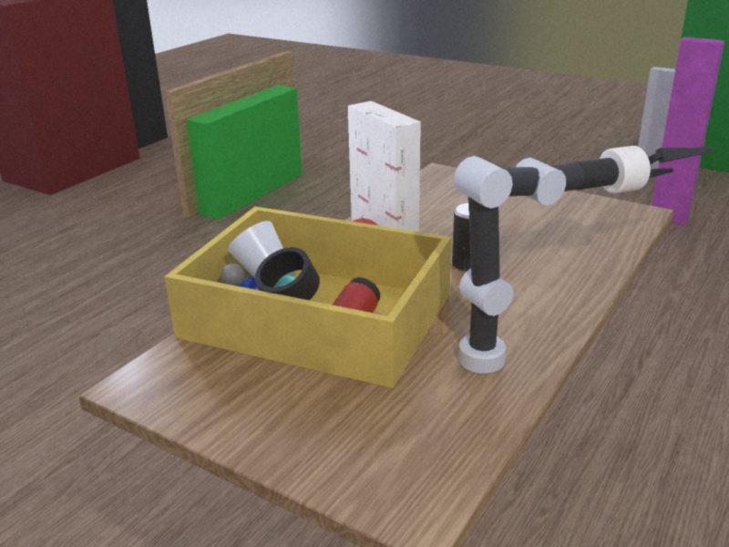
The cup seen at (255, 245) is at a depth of 129 cm.
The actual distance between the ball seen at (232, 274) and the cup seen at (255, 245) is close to 6 cm.
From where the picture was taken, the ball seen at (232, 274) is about 130 cm away.
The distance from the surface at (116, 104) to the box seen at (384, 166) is 297 cm.
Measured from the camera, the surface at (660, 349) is 253 cm away.
